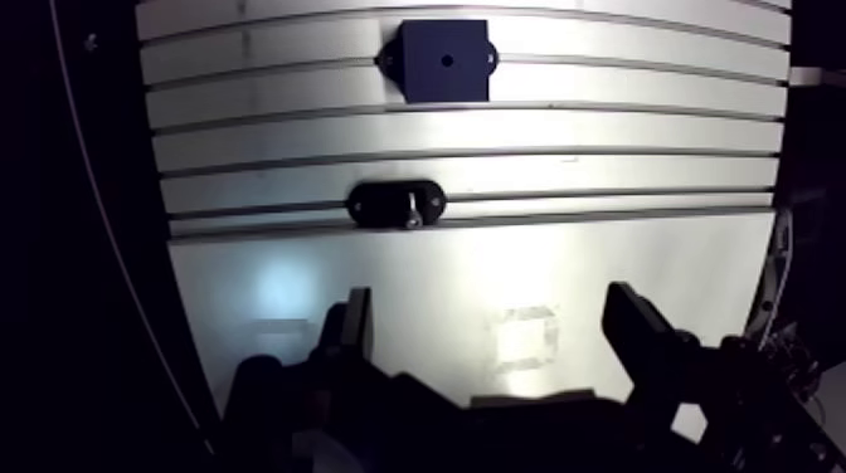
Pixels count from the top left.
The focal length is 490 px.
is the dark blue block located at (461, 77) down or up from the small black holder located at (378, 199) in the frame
Up
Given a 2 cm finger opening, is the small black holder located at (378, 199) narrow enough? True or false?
False
